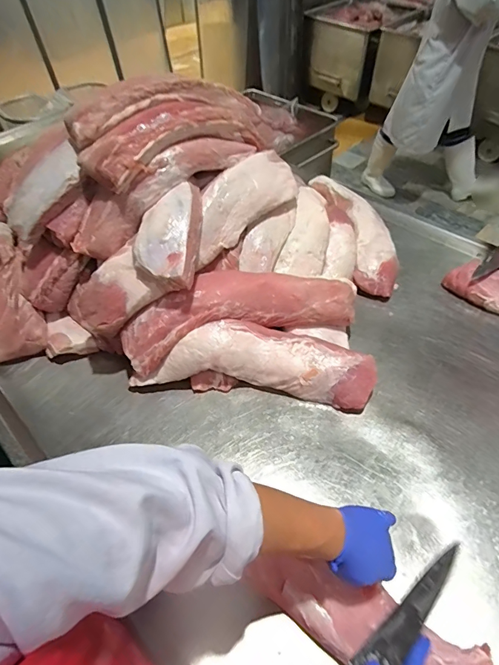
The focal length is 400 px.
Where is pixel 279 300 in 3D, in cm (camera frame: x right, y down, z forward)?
(6.2, -6.7, 82.4)

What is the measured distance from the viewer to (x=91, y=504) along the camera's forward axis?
29.6 cm

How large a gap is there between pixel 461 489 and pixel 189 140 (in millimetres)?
824

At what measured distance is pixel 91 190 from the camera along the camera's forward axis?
0.824 metres

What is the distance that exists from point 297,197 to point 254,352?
42.1cm

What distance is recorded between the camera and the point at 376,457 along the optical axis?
0.718 m

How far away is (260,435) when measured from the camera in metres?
0.758

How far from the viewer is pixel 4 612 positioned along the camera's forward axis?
0.219 metres

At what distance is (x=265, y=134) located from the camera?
6.140ft

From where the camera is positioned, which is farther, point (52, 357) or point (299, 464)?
point (52, 357)

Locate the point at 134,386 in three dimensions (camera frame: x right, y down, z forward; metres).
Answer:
(-0.237, 0.112, 0.823)

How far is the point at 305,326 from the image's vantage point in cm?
85.2

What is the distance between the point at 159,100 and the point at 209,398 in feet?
2.007

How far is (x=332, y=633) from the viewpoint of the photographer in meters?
0.521

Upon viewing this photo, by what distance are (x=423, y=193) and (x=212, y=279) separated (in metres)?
2.315

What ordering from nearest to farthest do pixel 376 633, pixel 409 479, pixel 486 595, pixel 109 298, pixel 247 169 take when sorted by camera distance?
pixel 376 633, pixel 486 595, pixel 409 479, pixel 109 298, pixel 247 169

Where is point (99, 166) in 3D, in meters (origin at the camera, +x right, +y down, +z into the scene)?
(-0.276, -0.306, 0.735)

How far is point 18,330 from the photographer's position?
0.854 m

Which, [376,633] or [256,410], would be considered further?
[256,410]

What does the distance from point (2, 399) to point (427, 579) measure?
823 millimetres

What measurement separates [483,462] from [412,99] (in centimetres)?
204.6

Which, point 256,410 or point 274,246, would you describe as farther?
point 274,246

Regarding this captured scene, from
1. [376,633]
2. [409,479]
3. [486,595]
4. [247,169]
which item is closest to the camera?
[376,633]
